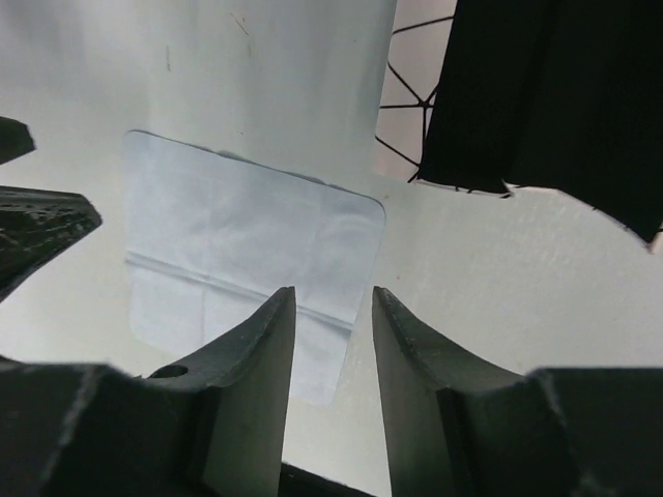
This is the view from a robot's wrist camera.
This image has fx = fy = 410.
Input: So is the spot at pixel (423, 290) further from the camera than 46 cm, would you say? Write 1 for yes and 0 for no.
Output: 0
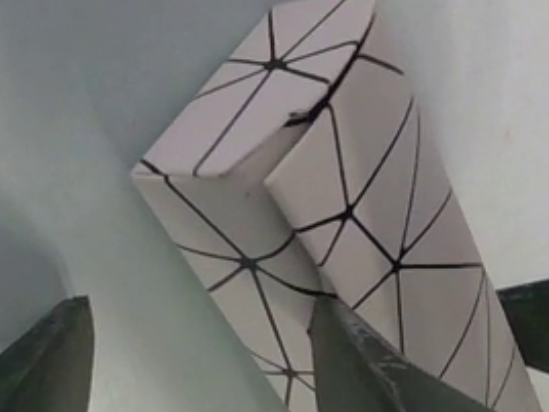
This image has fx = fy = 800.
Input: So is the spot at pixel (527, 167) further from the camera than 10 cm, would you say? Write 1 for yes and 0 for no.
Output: 1
